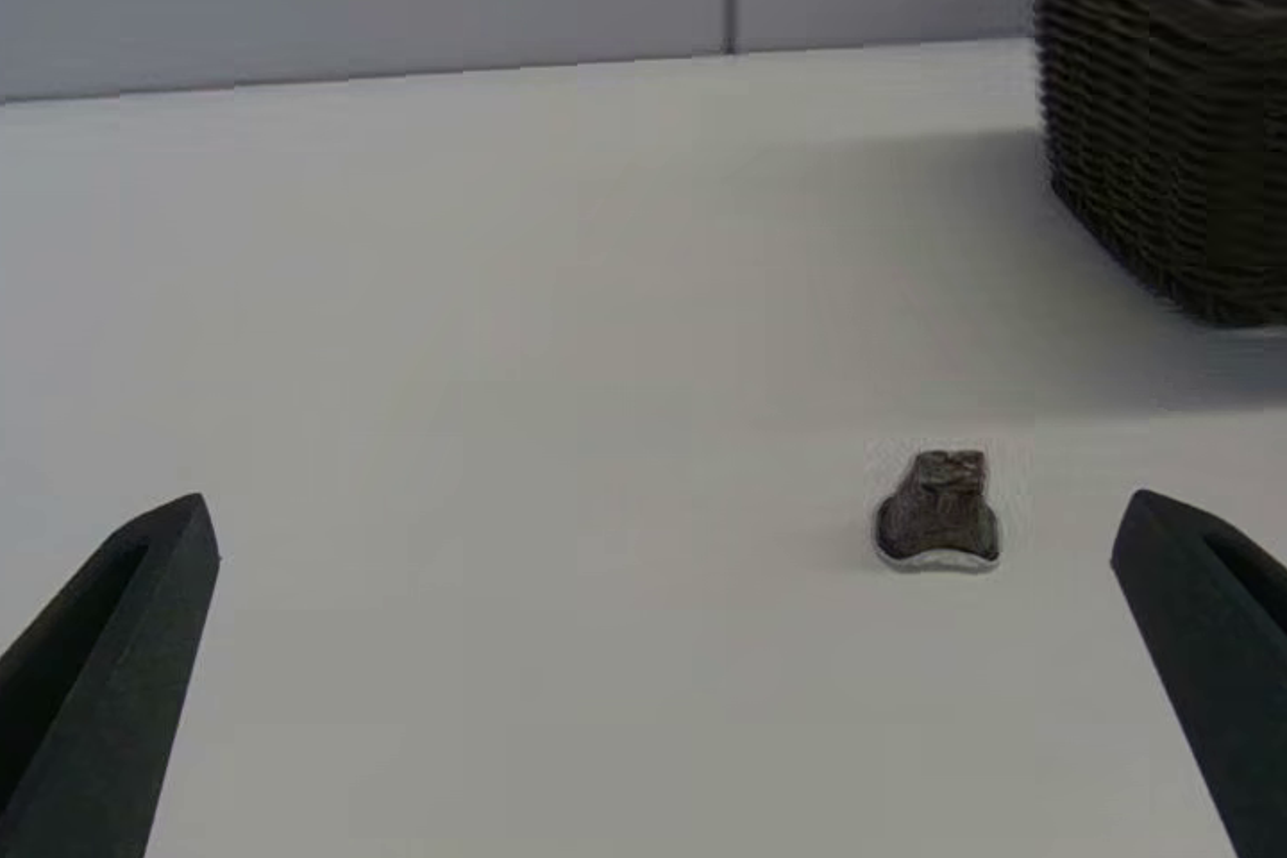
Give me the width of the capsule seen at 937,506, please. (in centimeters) 3.1 cm
